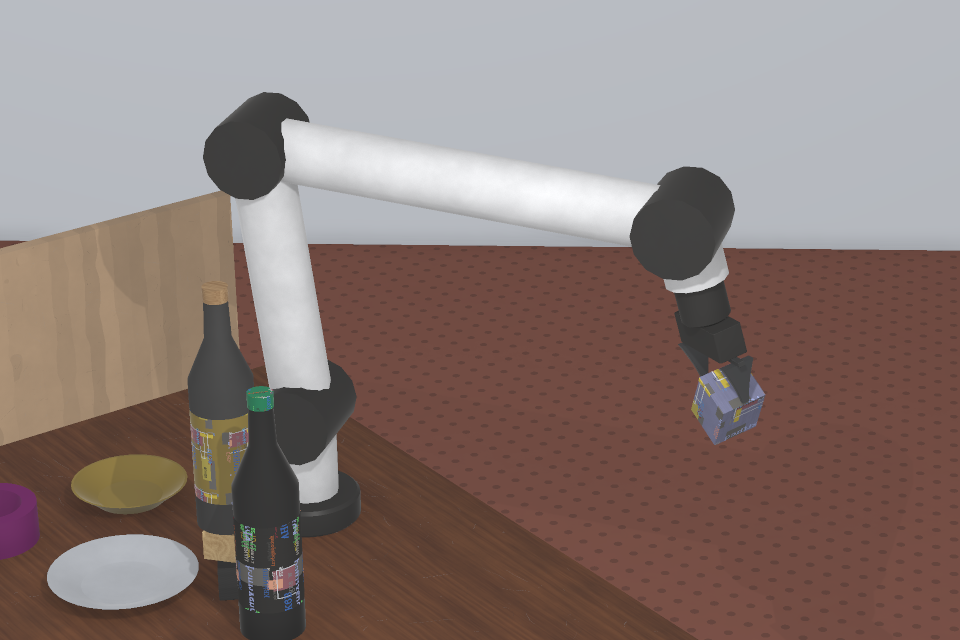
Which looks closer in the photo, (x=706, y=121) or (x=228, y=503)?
(x=228, y=503)

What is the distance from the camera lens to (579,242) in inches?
227.23

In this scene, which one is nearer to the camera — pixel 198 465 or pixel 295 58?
pixel 198 465

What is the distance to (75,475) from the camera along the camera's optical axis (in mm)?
3363

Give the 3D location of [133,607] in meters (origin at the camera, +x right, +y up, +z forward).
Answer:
(-0.401, -0.333, 3.068)

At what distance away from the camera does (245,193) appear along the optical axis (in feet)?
10.143

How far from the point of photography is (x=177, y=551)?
3.195m

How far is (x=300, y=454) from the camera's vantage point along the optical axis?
3215mm

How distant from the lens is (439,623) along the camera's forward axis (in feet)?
10.045

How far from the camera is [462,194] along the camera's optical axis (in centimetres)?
302.0

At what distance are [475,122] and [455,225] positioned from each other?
243mm

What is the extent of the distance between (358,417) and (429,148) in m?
2.024

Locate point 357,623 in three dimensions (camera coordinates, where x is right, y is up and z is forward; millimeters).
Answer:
(-142, -351, 3065)

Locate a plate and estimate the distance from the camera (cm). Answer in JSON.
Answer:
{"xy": [129, 483], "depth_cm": 338.4}

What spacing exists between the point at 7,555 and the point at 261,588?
0.394 meters

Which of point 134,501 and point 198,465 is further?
point 134,501

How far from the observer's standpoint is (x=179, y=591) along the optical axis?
3.100m

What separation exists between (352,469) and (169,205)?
0.506 m
